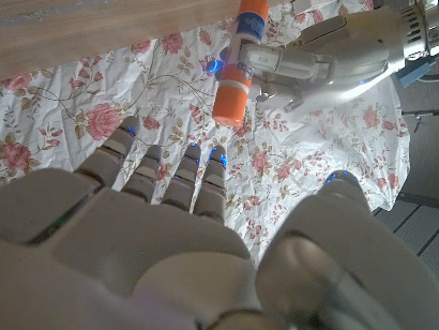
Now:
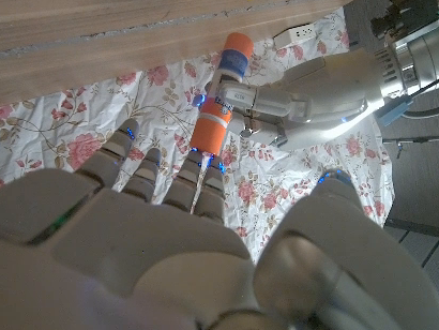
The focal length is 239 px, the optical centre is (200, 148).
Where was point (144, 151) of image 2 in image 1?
[159, 122]
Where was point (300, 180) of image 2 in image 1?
[314, 151]
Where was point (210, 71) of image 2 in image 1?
[225, 38]
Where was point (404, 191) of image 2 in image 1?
[419, 164]
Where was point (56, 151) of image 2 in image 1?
[75, 120]
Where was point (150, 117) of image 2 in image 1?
[165, 86]
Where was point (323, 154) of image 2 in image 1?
[339, 126]
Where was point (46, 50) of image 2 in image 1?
[66, 14]
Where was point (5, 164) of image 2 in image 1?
[29, 132]
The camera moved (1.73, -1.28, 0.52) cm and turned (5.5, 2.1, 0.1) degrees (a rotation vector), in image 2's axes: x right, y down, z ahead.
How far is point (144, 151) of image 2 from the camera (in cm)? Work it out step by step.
Same point in image 1: (159, 122)
Lens distortion: small
With the camera's turn undone = (159, 122) rotated by (-5.5, -2.1, -0.1) degrees = (150, 145)
Shift in x = 150 − 144 = 6 px, too small to triangulate
Estimated depth ≈ 62.9 cm
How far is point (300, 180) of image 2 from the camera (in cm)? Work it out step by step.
Same point in image 1: (314, 151)
Lens distortion: small
With the camera's turn undone = (314, 151) rotated by (-5.5, -2.1, -0.1) degrees = (304, 174)
Shift in y = 174 − 180 = -6 px, too small to triangulate
Estimated depth ≈ 82.6 cm
